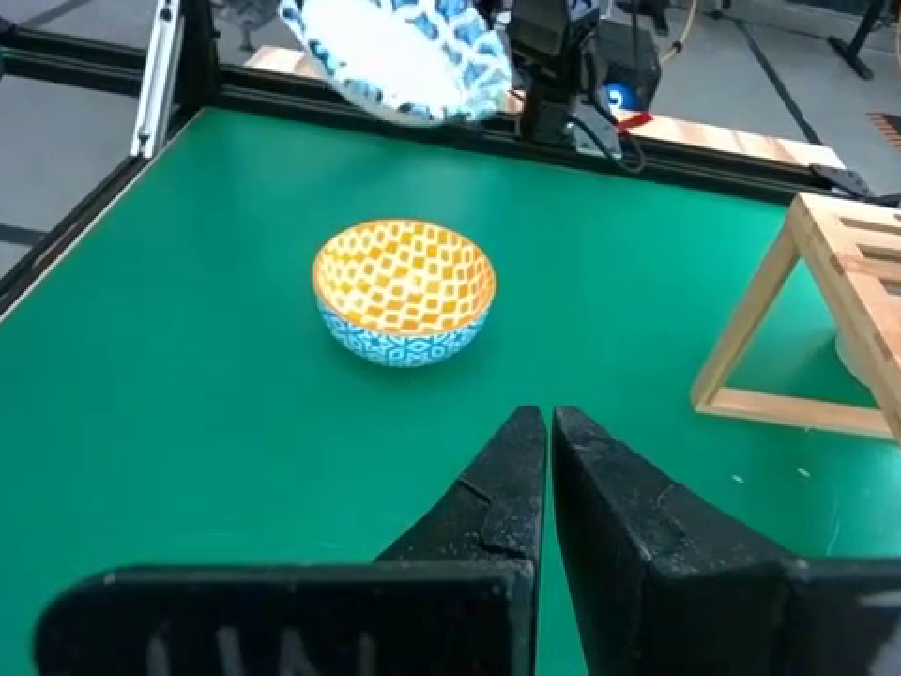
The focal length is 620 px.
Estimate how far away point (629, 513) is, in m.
0.067
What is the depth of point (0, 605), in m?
0.276
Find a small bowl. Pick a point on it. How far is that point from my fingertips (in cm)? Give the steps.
Where the fingertips would meet: pixel (562, 446), depth ≈ 10.9 cm
Small bowl: pixel (402, 273), depth ≈ 45.7 cm
Ahead = object depth − fingertip depth = 45.7 − 10.9 = 34.8 cm
Right of the fingertips ≈ -8.5 cm
Down from the fingertips ≈ -6.9 cm
Total distance = √(ahead² + right² + down²) = √(34.8² + (-8.5)² + (-6.9)²) = 36.5 cm
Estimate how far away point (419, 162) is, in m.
0.631
